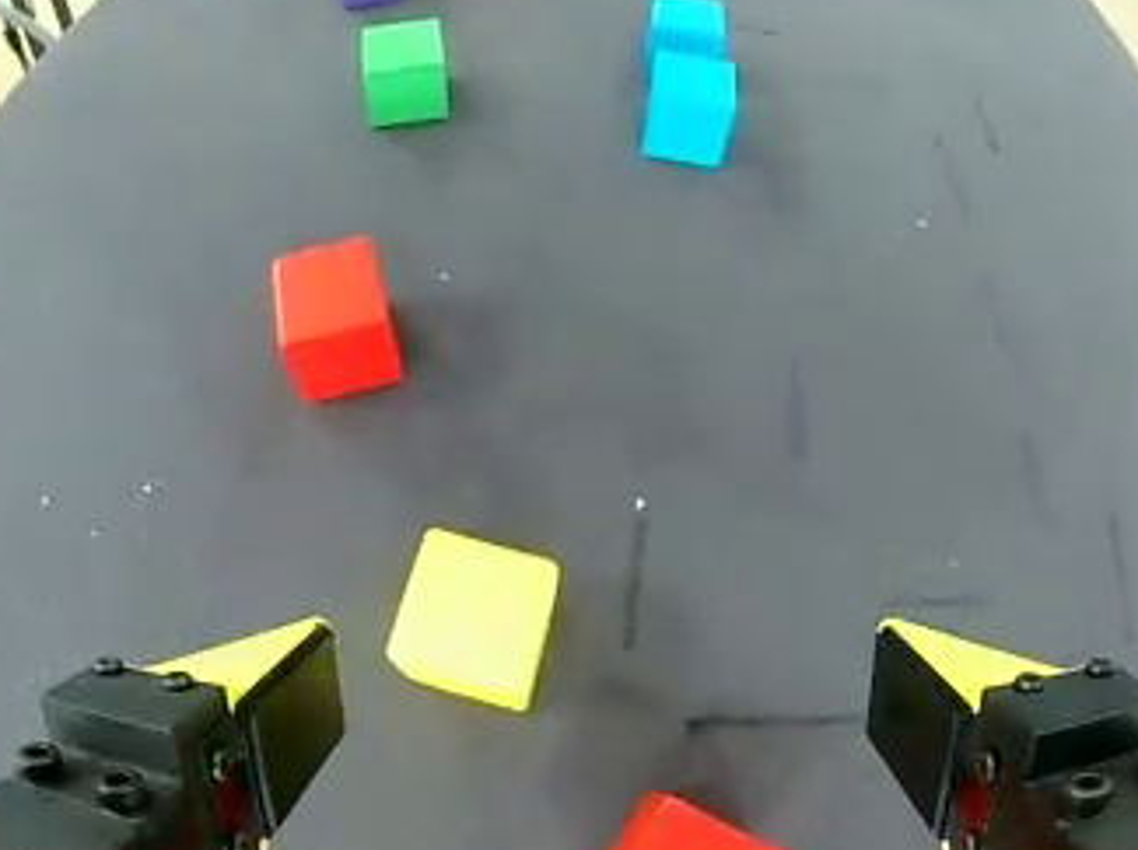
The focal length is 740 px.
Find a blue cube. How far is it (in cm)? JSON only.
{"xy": [691, 85], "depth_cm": 24.9}
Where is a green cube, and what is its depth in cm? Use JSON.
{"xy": [404, 57], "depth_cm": 24.2}
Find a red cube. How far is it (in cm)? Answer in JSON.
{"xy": [334, 309], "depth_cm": 18.0}
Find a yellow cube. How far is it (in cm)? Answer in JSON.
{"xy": [474, 624], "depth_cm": 14.3}
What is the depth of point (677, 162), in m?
0.268
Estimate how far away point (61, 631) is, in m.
0.149
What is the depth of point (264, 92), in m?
0.270
